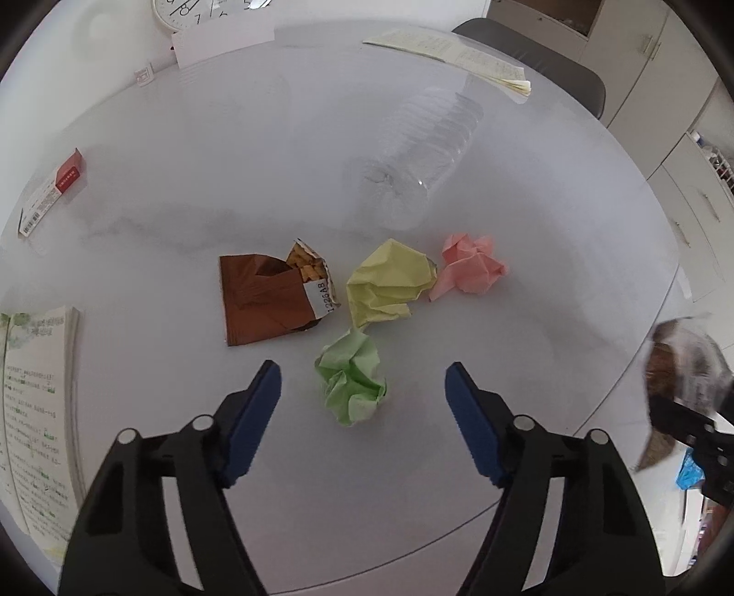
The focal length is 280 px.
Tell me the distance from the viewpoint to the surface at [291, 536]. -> Roughly 108 mm.
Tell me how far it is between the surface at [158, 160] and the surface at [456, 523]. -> Roughly 382 mm.
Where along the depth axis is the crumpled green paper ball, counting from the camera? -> Roughly 122 mm.
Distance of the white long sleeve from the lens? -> Not found.
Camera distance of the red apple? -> No red apple visible.
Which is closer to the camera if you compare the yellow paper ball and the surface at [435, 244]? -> The yellow paper ball.
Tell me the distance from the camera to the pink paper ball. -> Roughly 154 mm.
